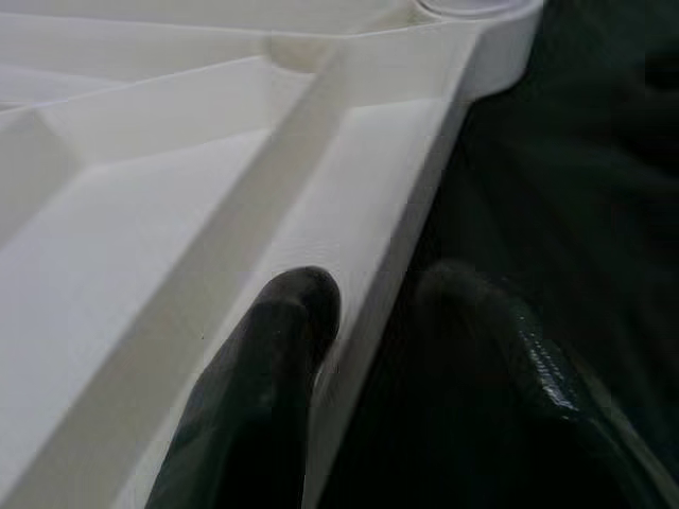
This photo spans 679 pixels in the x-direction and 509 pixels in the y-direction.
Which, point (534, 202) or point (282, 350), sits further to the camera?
point (534, 202)

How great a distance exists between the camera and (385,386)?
0.378 feet

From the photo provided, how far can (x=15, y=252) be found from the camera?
6.72 inches

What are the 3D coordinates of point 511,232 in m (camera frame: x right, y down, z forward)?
(0.061, -0.008, 0.163)

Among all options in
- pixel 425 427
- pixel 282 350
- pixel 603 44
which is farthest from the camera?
pixel 603 44

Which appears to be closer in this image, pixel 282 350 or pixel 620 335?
pixel 282 350

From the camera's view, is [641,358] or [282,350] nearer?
[282,350]

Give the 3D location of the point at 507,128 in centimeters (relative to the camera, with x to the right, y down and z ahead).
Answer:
(7.5, -5.8, 20.3)

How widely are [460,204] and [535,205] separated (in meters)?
0.029

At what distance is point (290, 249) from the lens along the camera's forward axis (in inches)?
5.62

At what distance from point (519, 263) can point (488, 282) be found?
78 mm

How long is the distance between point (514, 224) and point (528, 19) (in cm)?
9.4

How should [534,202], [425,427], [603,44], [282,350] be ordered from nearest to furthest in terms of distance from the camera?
[282,350] → [425,427] → [534,202] → [603,44]

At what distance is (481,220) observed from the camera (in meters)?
0.167

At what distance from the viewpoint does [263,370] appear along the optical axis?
0.204ft

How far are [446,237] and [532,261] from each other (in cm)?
3.1

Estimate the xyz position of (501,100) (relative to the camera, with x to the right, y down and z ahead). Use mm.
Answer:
(76, -76, 215)

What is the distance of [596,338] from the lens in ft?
0.430

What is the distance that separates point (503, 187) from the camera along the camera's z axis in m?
0.179

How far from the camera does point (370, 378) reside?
0.115 m

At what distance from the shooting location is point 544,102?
0.215 meters

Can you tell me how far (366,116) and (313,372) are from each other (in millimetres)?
152

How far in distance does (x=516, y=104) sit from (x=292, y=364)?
0.647 feet
